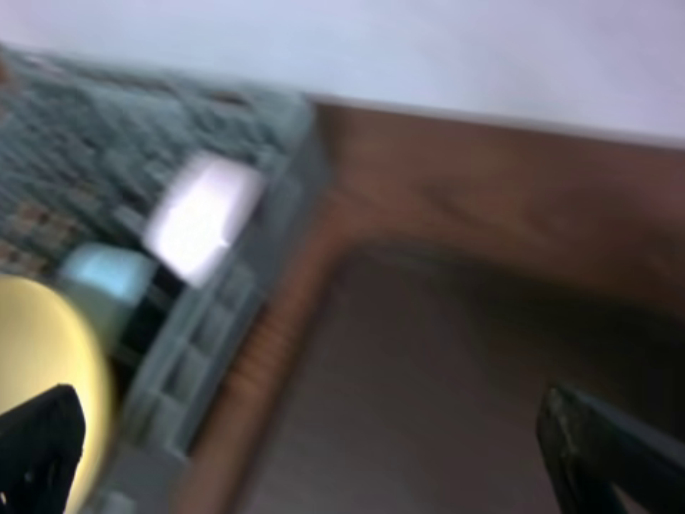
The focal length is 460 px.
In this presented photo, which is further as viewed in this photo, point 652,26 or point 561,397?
point 652,26

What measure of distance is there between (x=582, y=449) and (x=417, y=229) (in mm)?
372

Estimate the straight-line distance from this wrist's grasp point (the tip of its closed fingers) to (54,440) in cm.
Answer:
4.8

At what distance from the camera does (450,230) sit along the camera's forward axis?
441 mm

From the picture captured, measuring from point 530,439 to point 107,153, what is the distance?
517mm

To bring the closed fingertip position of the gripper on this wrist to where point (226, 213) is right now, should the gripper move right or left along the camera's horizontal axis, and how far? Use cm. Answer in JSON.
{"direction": "left", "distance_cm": 8.0}

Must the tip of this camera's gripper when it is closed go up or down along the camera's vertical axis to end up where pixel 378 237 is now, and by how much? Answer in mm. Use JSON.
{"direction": "up", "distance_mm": 53}

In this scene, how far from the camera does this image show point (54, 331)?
30.1 cm

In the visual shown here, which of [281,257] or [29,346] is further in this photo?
[281,257]

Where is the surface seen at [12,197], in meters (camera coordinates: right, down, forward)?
(-0.403, -0.072, 0.527)

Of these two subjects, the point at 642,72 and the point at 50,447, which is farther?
the point at 642,72

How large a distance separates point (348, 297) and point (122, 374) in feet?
0.656

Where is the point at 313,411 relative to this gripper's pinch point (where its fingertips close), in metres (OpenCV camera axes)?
(-0.016, 0.093, 0.286)

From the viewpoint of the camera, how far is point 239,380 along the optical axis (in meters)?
0.401

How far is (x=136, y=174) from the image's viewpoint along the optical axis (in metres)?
0.507

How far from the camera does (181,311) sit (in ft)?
1.075

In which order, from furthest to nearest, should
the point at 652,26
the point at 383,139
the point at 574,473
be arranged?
the point at 383,139
the point at 652,26
the point at 574,473

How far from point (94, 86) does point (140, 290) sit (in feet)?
0.975

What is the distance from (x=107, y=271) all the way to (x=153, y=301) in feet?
0.139

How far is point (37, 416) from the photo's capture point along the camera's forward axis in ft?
0.263

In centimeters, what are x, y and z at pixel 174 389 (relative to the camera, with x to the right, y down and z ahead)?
(-12.8, 10.0, 34.2)

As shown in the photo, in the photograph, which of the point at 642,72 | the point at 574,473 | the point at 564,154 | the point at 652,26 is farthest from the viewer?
the point at 564,154

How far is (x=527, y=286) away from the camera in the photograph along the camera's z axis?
405mm

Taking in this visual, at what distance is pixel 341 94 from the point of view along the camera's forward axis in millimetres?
525

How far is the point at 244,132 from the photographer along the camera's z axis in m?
0.446

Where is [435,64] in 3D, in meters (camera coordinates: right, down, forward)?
(0.088, -0.184, 0.452)

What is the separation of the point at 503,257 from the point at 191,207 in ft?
0.881
